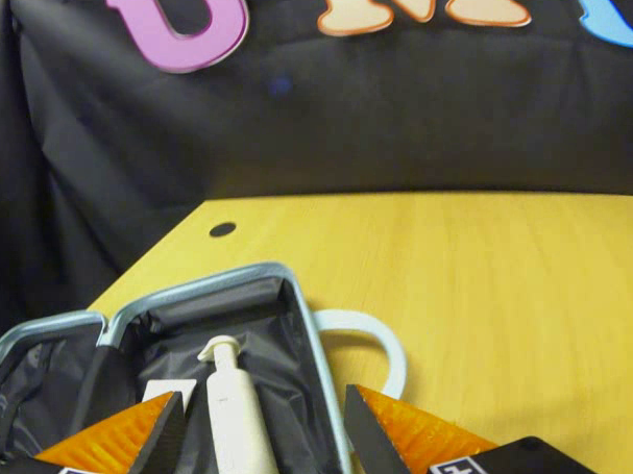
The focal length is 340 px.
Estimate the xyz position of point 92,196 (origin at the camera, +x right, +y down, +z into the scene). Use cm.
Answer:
(-59.6, -13.5, 74.5)

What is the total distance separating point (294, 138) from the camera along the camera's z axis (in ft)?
1.94

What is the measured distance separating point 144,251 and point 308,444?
0.81m

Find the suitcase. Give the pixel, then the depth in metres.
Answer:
[313, 390], 0.268 metres

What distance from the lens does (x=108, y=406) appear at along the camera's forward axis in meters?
0.23

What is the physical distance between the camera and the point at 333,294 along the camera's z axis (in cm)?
43.3

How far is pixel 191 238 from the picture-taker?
1.975 feet

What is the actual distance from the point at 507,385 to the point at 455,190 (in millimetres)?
423

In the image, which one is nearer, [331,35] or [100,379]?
[100,379]

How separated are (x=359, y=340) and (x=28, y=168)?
90.7 centimetres

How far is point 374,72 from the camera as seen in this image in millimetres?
482

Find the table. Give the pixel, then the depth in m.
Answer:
(530, 304), 0.345 m

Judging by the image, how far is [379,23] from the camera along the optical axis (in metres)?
0.42

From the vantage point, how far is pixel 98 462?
0.208ft

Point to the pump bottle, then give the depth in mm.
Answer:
(238, 426), 234 mm

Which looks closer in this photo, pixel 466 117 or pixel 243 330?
pixel 243 330

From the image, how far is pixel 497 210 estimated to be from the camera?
52.8 cm

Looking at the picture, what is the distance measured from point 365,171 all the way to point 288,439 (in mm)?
509

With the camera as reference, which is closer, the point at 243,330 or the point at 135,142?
the point at 243,330

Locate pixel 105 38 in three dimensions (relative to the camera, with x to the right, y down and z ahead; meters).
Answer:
(-0.423, -0.506, 0.489)
